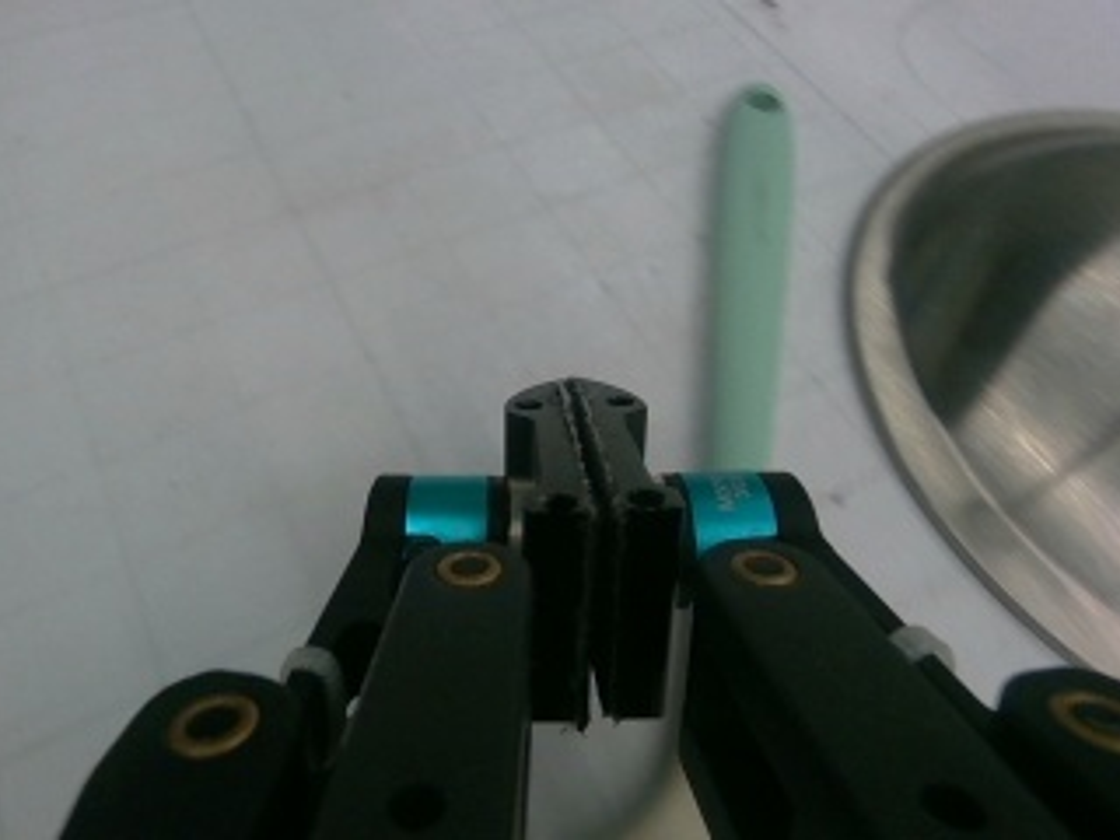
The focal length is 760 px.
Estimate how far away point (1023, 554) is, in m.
0.121
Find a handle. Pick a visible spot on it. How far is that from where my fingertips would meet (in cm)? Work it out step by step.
Where the fingertips would meet: pixel (549, 463), depth ≈ 11.2 cm
Handle: pixel (754, 264), depth ≈ 15.3 cm
Forward = object depth − fingertip depth = 15.3 − 11.2 = 4.1 cm
Right of the fingertips ≈ 4.4 cm
Down from the fingertips ≈ -3.8 cm
Total distance = √(forward² + right² + down²) = √(4.1² + 4.4² + (-3.8)²) = 7.1 cm
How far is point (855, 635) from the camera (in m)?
0.062
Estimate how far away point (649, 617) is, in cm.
7.7
